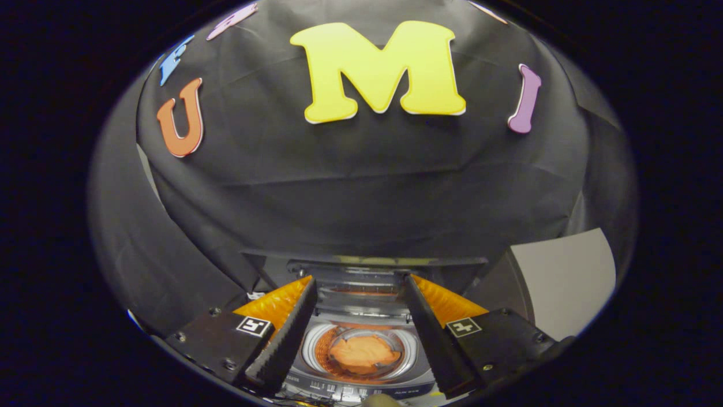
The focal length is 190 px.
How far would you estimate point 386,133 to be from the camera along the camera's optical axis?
15.75 inches

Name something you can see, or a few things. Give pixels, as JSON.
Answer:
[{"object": "pale grey flat panel", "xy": [567, 279]}, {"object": "washing machine", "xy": [360, 380]}]

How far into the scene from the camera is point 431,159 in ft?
1.44

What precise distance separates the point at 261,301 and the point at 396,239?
1.933 feet

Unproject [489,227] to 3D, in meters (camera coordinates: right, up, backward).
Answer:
(0.508, -0.106, -0.609)

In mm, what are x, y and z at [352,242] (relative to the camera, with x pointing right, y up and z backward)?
(-34, -160, -659)

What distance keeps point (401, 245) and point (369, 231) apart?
151 millimetres

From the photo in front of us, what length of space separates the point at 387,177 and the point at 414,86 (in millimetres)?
276

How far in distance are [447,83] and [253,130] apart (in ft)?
1.60

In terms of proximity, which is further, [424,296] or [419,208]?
[419,208]

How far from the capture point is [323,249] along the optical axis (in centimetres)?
69.6

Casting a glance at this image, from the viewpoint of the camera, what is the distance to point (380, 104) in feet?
1.14

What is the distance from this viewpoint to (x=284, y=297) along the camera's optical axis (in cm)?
10.5

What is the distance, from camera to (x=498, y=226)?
60.8 cm

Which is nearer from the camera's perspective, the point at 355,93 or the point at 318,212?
the point at 355,93

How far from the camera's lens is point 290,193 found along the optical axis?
0.52 metres

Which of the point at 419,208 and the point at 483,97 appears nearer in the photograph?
the point at 483,97

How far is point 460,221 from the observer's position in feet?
1.93
